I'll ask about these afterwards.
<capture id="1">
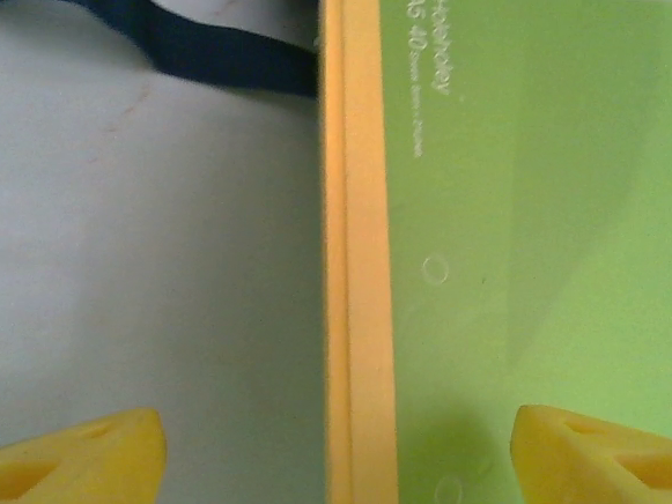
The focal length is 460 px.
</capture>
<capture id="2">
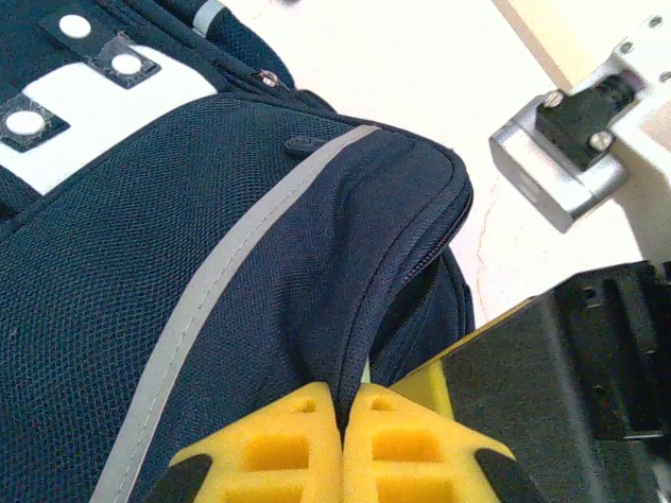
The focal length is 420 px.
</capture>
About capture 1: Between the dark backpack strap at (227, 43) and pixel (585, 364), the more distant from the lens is the dark backpack strap at (227, 43).
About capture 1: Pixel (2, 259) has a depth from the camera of five inches.
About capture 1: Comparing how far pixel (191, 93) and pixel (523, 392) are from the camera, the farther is pixel (191, 93).
